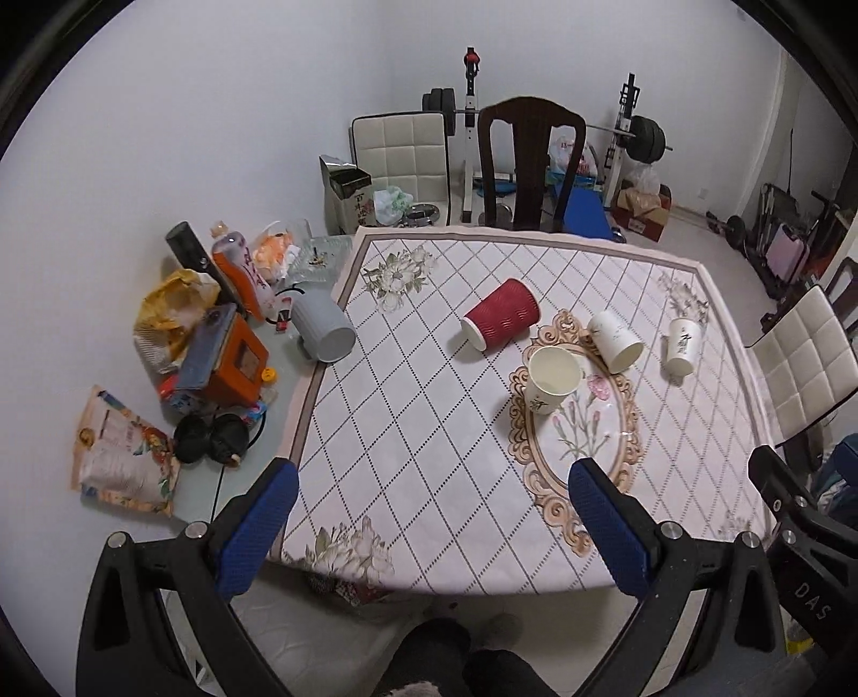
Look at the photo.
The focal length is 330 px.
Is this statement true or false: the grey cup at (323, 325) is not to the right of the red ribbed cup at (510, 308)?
True

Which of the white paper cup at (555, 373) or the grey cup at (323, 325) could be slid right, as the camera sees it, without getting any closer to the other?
The white paper cup

